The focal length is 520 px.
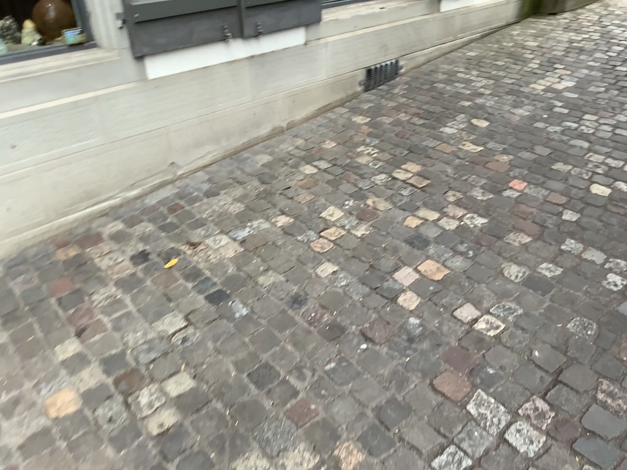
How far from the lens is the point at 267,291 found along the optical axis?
2.01 m

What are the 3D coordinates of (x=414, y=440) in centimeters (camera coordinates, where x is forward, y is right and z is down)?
(145, 30, 57)

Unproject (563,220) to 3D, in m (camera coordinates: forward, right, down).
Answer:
(2.30, 1.13, -0.07)

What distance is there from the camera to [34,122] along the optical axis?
2.19 metres

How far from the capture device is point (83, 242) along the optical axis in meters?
2.36

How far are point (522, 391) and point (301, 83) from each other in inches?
89.2

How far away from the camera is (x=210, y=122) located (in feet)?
9.28

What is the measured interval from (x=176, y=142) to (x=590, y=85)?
2.86 meters

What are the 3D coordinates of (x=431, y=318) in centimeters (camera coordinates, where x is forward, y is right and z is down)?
(185, 44, 30)

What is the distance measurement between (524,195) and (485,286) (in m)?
0.73

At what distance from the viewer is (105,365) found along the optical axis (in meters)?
1.74

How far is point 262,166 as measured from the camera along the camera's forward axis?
114 inches

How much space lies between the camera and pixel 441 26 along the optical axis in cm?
402

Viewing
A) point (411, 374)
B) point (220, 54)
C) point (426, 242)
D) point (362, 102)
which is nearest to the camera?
point (411, 374)

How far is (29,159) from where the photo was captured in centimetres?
221

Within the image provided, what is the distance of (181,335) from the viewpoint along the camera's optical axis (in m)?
1.84

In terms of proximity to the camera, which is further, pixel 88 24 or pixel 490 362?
pixel 88 24

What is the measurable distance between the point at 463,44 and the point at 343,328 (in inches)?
136

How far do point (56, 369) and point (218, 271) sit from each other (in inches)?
26.9

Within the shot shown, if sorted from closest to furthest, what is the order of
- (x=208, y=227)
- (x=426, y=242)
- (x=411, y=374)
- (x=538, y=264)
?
(x=411, y=374)
(x=538, y=264)
(x=426, y=242)
(x=208, y=227)

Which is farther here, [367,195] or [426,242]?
[367,195]

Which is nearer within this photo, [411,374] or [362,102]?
[411,374]

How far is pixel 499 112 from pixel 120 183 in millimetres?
2347
